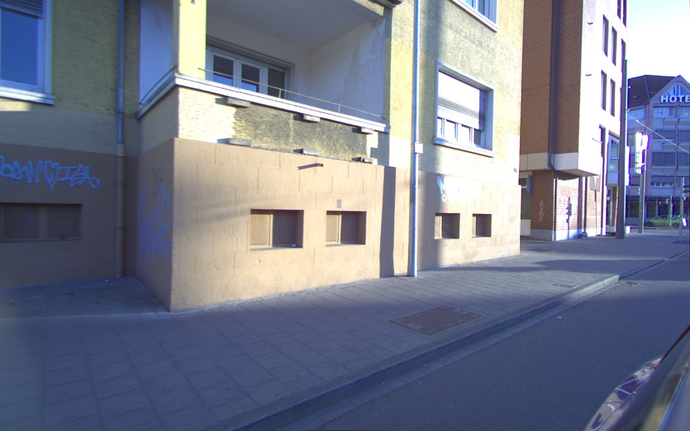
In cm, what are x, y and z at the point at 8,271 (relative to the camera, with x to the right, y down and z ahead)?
(-507, 89, 544)

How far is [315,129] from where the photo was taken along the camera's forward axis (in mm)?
6029

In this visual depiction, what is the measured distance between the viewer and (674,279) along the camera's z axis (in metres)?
8.11

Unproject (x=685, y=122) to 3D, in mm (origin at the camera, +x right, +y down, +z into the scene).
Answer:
(45982, -11398, 47531)

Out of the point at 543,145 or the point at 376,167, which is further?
the point at 543,145

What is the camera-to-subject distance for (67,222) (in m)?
6.04

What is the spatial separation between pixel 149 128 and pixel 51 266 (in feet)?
8.67

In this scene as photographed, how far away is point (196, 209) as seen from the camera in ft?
15.6

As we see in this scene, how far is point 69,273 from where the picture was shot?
590cm

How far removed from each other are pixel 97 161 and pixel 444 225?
24.0ft

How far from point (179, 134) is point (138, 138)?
2.52 meters

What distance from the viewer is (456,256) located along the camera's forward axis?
8.76 m

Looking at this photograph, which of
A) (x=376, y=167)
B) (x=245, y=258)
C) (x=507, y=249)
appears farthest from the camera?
(x=507, y=249)

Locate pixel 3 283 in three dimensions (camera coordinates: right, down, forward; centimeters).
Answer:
(-511, 105, 542)

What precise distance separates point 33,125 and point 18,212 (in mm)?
1347

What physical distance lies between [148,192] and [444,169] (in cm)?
619

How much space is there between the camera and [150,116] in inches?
235

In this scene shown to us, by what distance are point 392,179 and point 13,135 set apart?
634 centimetres

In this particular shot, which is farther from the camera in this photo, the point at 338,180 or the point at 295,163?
the point at 338,180

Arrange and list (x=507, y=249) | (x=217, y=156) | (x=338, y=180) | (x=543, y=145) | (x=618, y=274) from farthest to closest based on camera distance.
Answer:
(x=543, y=145) > (x=507, y=249) > (x=618, y=274) > (x=338, y=180) > (x=217, y=156)

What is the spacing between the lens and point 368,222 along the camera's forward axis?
6801 mm

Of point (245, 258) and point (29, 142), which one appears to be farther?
point (29, 142)

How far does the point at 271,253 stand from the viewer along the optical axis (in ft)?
18.0
